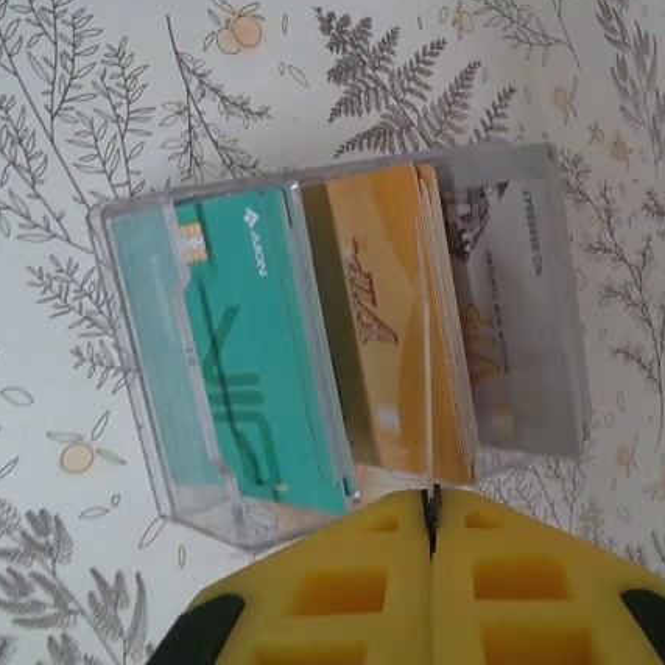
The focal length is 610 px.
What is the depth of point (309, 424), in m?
0.171
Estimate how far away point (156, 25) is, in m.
0.193
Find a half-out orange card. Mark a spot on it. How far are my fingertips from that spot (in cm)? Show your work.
Where the fingertips would meet: pixel (429, 522), depth: about 9.3 cm
Half-out orange card: pixel (363, 217), depth: about 17.7 cm
Ahead = object depth - fingertip depth = 17.7 - 9.3 = 8.4 cm
Right of the fingertips: about -1.8 cm
Down from the fingertips: about -5.7 cm
Distance = sqrt(ahead^2 + right^2 + down^2) = sqrt(8.4^2 + (-1.8)^2 + (-5.7)^2) = 10.3 cm
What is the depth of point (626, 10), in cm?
29.2
